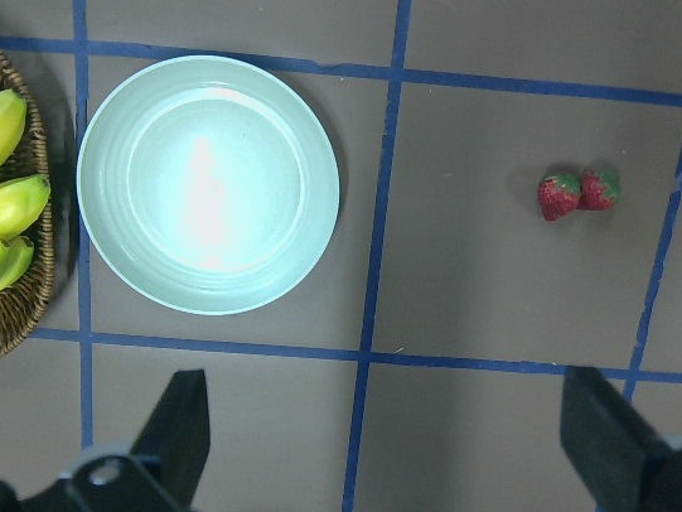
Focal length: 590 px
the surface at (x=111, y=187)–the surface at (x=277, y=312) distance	0.166 m
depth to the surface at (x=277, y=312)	0.500 m
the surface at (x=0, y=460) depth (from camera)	0.538 m
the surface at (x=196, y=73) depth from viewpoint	0.427 m
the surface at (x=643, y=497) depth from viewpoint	0.106 m
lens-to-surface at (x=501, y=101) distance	0.454 m
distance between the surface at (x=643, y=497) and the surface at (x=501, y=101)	0.391 m
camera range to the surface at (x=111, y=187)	0.453 m
